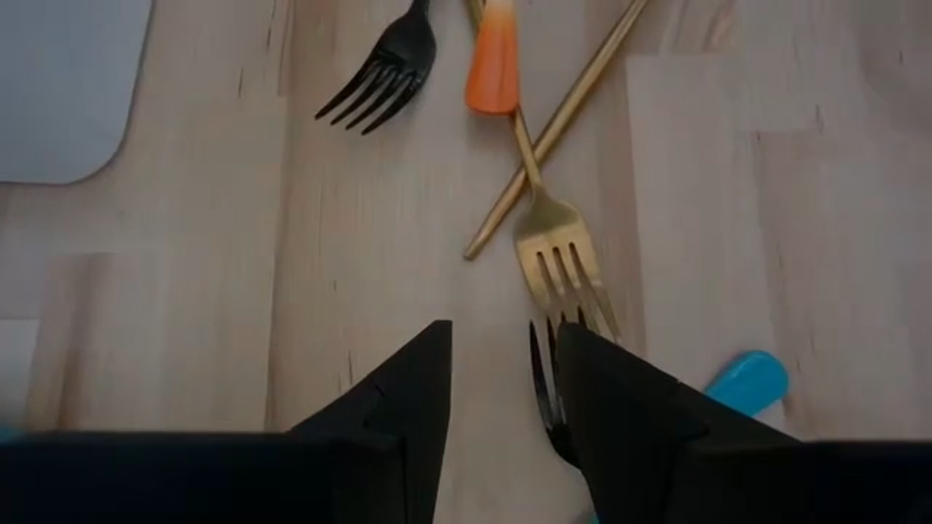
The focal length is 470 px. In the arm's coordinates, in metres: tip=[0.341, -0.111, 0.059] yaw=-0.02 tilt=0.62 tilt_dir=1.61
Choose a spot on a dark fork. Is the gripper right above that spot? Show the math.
Dark fork: pixel (393, 73)
Spot straight below the gripper: (505, 366)
Offset right in the picture ≈ -0.042 m
Offset up in the picture ≈ 0.115 m
Picture right, in the arm's axes = (cos(yaw), sin(yaw)) = (cos(-0.02), sin(-0.02)) = (1.000, -0.020)
Picture up, in the arm's axes = (-sin(yaw), cos(yaw)) = (0.020, 1.000)
Move = offset right · picture right + offset up · picture up = -0.042 · (1.000, -0.020) + 0.115 · (0.020, 1.000) = (-0.040, 0.116) m
New position = tip + move = (0.341, -0.111) + (-0.040, 0.116) = (0.301, 0.005) m
Distance to move = √((-0.040)² + 0.116²) = 0.123 m
Lined up (within 0.02 m)? 0.123 ≥ 0.02, so no
